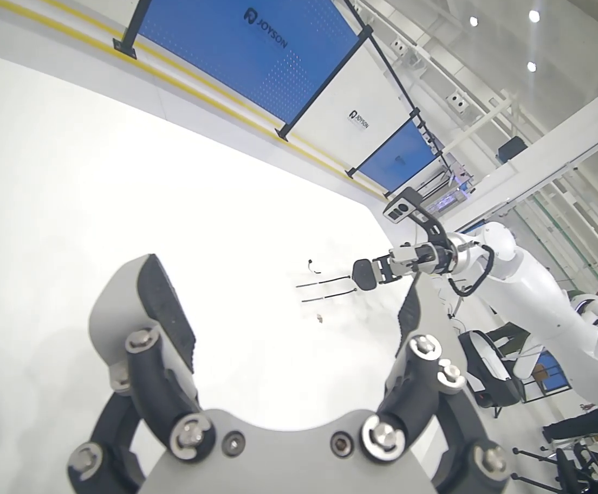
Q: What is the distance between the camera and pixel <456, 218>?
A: It's about 393.1 cm away.
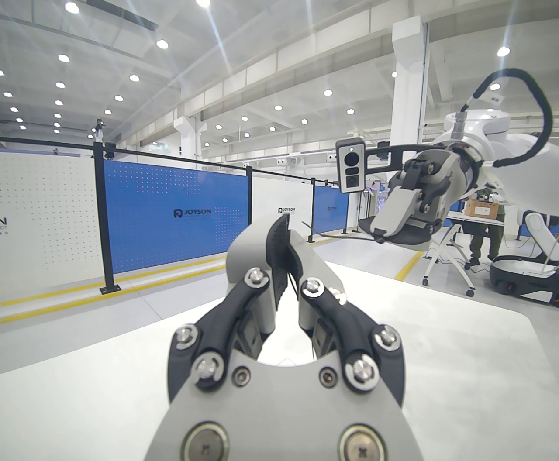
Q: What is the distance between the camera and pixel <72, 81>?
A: It's about 375.8 cm away.
